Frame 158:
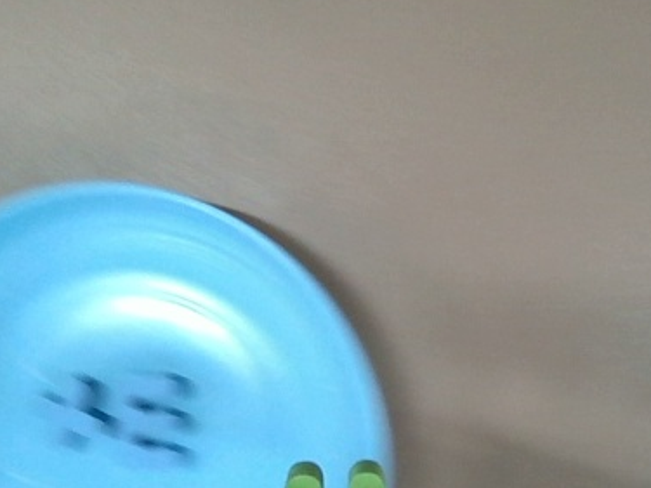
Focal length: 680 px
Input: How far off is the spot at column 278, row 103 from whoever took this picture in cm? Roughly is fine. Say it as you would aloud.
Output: twenty-six centimetres
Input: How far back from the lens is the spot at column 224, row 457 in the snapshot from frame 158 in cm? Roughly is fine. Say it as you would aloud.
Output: twenty-five centimetres
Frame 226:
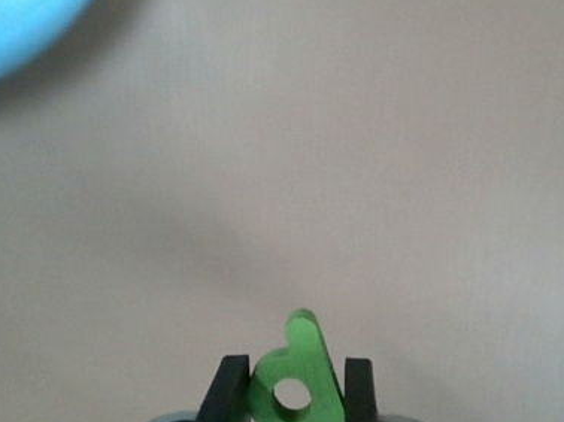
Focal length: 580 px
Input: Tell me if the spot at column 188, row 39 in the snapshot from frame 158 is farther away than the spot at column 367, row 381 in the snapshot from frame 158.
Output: yes
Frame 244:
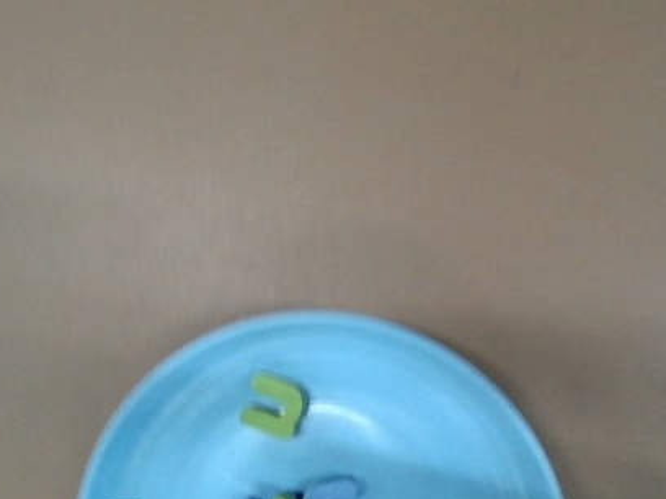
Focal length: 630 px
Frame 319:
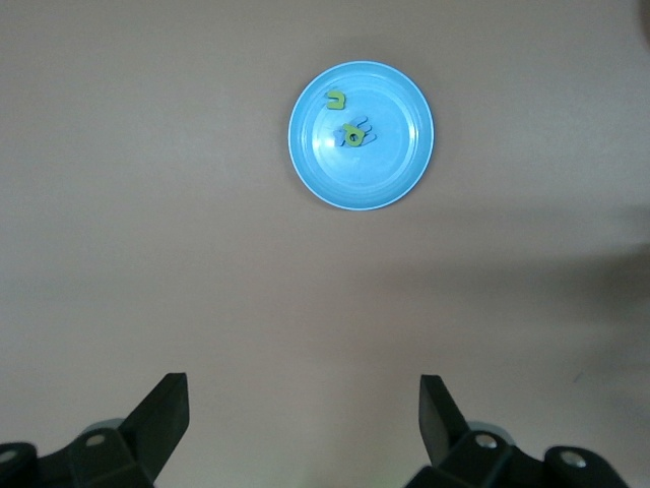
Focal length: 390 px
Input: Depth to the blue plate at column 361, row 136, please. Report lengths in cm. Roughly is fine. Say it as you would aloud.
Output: fifty-five centimetres
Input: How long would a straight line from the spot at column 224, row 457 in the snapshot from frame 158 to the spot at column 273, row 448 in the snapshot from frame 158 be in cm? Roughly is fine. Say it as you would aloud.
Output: two centimetres
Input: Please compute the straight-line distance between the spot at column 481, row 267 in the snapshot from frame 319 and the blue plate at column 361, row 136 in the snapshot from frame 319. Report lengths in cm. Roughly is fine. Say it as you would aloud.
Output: twenty-six centimetres
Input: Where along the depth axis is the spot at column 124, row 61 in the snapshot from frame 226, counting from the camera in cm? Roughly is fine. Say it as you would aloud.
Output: twenty-five centimetres
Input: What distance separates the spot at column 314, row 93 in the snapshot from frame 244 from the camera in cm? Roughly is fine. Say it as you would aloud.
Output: twenty-eight centimetres
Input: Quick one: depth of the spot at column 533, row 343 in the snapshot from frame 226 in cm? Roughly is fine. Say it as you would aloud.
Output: twenty-four centimetres
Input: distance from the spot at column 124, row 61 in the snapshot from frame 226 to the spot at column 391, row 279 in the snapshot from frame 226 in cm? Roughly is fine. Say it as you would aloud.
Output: fifteen centimetres
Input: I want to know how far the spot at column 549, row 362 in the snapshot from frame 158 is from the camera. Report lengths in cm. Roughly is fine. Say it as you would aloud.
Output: twenty-four centimetres
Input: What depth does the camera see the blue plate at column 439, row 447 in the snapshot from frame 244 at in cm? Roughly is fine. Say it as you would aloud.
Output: twenty-five centimetres
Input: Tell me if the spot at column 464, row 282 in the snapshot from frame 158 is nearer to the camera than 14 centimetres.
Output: no
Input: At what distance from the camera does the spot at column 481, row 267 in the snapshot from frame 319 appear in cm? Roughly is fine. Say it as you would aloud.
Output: fifty-nine centimetres
